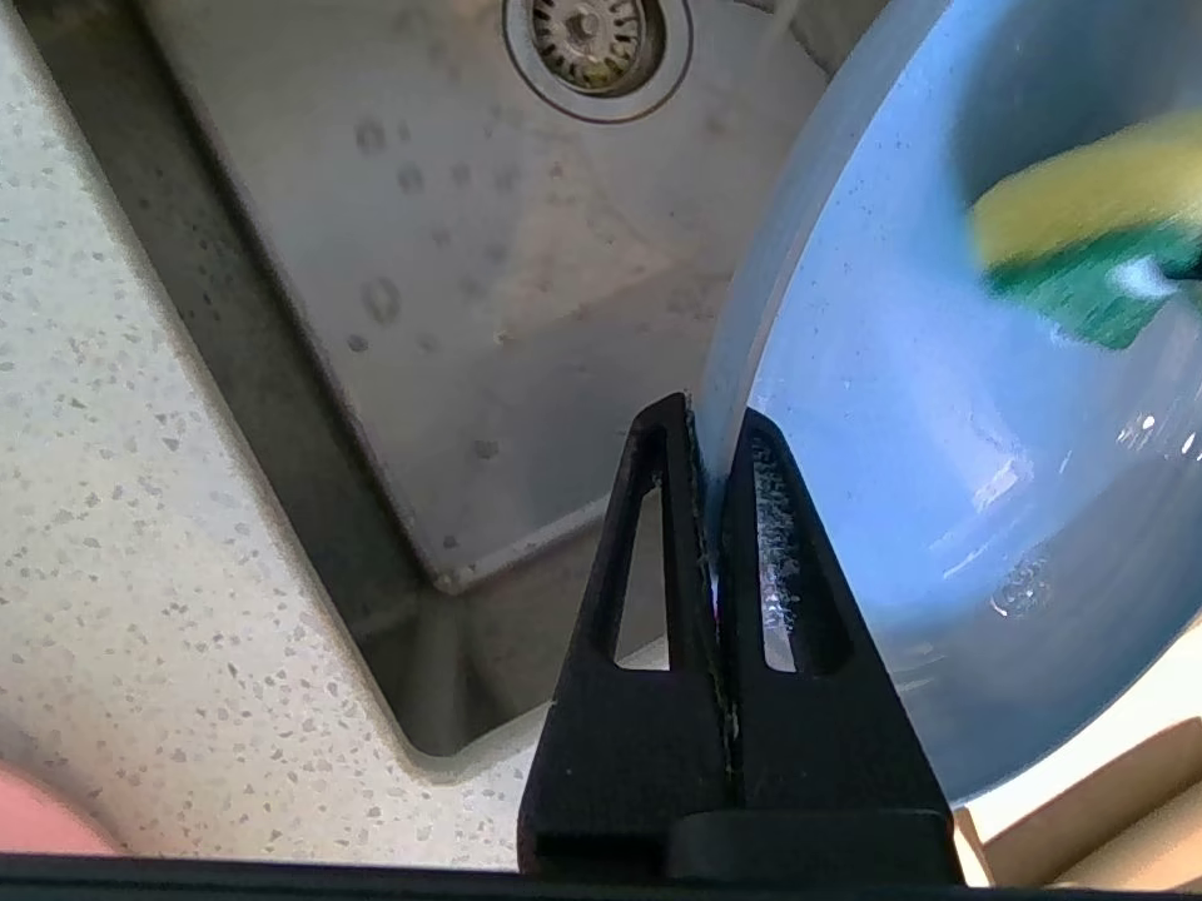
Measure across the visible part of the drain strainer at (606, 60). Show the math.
Real span ≈ 11.2 cm
Edges: (513, 60), (688, 60)
Span in pixels = 688 − 513 = 175 px
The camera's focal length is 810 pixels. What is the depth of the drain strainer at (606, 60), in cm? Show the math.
Distance from the camera = focal length × real span / span in pixels = 810 × 11.2 / 175 = 51.8 cm
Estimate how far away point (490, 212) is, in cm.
48.3
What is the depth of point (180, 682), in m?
0.252
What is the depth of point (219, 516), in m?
0.252
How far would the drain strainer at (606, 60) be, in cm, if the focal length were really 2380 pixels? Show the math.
Distance from the camera = focal length × real span / span in pixels = 2380 × 11.2 / 175 = 152.3 cm
